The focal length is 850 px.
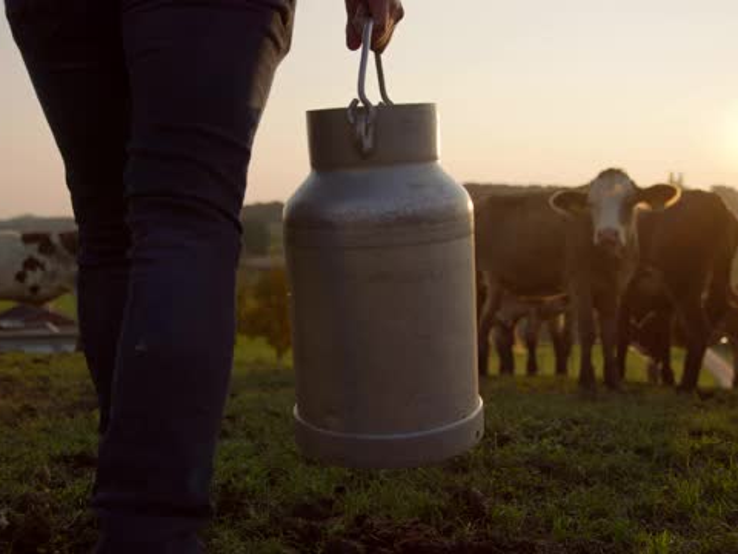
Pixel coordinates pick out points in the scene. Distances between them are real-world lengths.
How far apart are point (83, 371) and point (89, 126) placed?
21.5 feet

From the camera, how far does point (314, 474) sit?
2.63 m

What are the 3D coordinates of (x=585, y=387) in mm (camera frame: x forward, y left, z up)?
(7145, -1792, -913)

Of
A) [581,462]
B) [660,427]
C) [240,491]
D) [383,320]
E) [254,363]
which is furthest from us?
[254,363]

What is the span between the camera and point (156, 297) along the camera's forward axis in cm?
125

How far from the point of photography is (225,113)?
4.28 feet

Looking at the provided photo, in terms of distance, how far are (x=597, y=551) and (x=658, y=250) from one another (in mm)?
6390

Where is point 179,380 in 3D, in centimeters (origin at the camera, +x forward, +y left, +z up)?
(124, 28, -15)

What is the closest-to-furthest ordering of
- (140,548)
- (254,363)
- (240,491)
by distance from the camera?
(140,548) < (240,491) < (254,363)

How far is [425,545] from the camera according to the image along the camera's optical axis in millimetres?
1924

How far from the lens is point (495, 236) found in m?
9.07

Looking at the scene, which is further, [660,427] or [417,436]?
[660,427]

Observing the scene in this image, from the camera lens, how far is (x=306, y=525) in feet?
6.86

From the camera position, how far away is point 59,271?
15.0 meters

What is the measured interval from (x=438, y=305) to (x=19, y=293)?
14590 millimetres

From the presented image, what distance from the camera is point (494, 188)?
12338mm

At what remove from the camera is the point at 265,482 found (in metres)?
2.58

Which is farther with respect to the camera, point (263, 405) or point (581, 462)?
point (263, 405)

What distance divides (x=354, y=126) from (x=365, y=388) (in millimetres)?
517

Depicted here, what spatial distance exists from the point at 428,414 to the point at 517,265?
728 centimetres

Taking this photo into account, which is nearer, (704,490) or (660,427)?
(704,490)

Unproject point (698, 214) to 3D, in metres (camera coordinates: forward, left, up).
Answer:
(8.16, -3.12, 0.59)

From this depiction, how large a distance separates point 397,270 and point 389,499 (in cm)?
93
